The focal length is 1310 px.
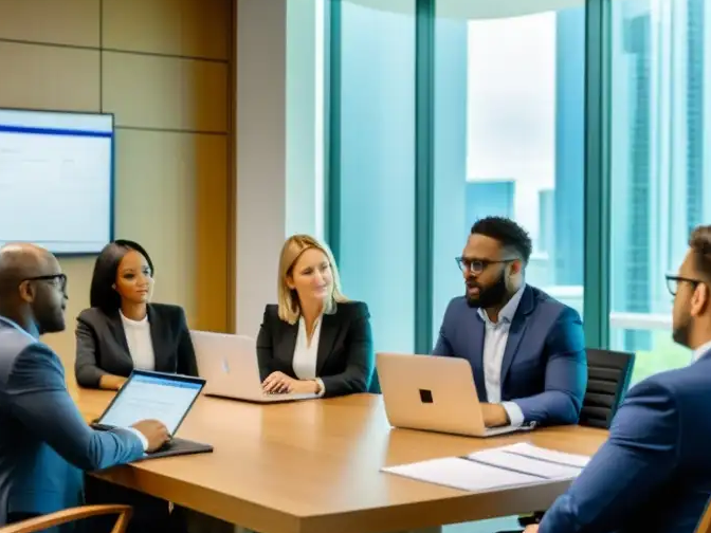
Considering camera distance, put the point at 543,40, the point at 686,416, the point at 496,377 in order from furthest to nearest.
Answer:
the point at 543,40
the point at 496,377
the point at 686,416

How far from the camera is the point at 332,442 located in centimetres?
419

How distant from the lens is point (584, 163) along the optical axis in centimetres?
709

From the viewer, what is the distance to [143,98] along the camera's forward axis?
29.9 ft

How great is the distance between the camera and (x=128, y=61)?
9050 millimetres

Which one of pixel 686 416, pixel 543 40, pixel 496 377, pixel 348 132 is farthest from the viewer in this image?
pixel 348 132

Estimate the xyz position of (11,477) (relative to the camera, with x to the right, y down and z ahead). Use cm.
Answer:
(-98, 60, 369)

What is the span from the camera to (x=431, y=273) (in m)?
8.20

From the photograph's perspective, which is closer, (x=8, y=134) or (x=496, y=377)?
(x=496, y=377)

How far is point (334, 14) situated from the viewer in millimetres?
8939

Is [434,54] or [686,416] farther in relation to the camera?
[434,54]

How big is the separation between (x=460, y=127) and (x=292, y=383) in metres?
3.02

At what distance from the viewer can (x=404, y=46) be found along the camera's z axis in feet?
27.5

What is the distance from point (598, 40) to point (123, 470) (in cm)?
417

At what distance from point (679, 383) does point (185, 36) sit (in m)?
6.95

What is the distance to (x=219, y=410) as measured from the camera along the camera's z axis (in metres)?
4.99

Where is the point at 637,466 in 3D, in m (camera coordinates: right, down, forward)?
(0.62, 0.44, 2.91)

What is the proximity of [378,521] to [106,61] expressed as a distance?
6.39 metres

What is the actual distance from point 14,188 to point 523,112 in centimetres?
332

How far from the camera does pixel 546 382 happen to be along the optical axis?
4.69 m

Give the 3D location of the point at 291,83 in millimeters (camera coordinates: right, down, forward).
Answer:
(-431, -1235, 8844)

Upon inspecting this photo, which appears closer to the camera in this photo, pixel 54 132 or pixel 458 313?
pixel 458 313

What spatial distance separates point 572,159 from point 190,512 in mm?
3023
